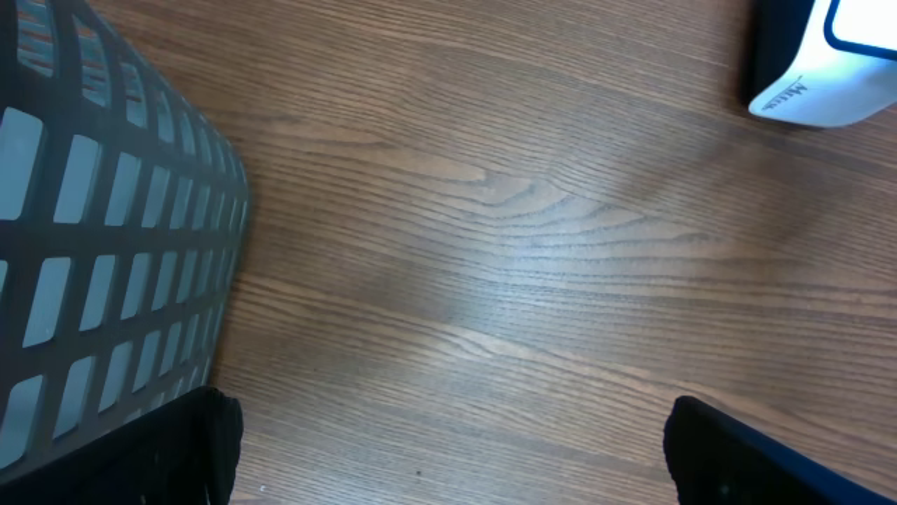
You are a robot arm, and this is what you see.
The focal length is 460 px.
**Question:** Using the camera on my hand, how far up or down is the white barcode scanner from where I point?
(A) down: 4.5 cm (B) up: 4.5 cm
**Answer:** (B)

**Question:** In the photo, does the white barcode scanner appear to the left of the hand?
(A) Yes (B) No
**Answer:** (B)

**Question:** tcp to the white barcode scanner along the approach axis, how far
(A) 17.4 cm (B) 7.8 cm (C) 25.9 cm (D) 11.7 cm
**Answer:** (C)

